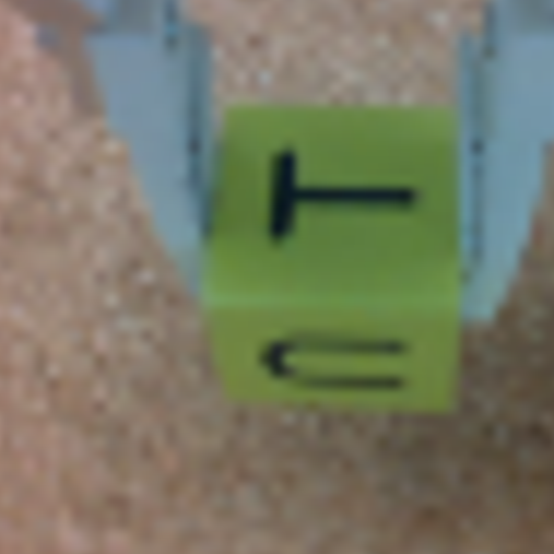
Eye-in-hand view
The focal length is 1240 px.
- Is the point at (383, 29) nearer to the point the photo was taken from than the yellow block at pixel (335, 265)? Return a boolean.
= false
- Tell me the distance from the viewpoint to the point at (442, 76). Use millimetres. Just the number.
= 286
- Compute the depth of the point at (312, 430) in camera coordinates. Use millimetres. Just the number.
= 245
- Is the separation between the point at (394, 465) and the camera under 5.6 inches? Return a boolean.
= false
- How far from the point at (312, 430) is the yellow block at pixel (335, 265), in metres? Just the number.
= 0.065
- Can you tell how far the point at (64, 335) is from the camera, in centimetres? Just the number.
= 26.4
